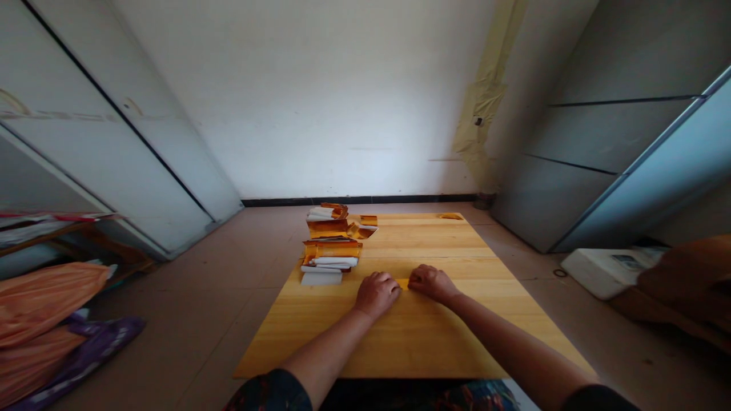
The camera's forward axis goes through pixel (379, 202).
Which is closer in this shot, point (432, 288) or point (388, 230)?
point (432, 288)

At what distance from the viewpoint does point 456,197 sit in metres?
1.89

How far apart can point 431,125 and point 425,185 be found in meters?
0.70

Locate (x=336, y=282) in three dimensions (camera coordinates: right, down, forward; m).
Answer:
(-0.111, 0.275, 0.467)

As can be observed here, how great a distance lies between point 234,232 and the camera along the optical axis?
1527mm

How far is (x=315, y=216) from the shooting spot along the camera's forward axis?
0.65 m

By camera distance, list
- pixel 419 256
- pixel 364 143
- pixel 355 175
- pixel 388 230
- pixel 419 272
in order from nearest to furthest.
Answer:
pixel 419 272
pixel 419 256
pixel 388 230
pixel 364 143
pixel 355 175

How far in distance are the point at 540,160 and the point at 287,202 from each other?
2210 mm

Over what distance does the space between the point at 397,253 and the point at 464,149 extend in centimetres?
143.3

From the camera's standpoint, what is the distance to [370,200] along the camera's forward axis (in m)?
1.96

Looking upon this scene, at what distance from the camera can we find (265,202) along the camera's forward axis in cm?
190.7

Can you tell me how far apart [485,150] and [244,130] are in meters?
2.01

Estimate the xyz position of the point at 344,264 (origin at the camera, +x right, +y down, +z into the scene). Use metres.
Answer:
(-0.092, 0.213, 0.467)

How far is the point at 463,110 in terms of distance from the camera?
1.34m

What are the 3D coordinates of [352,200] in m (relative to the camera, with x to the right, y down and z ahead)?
(-0.283, -0.037, 1.872)

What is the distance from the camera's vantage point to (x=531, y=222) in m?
1.23

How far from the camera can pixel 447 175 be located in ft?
5.67

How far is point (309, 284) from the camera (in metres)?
0.47

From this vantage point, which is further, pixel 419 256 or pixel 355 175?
pixel 355 175

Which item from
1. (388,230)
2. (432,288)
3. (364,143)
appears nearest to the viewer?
(432,288)

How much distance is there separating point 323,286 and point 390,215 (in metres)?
0.43

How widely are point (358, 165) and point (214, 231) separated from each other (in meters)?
1.48

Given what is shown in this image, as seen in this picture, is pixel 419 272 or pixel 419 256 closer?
pixel 419 272
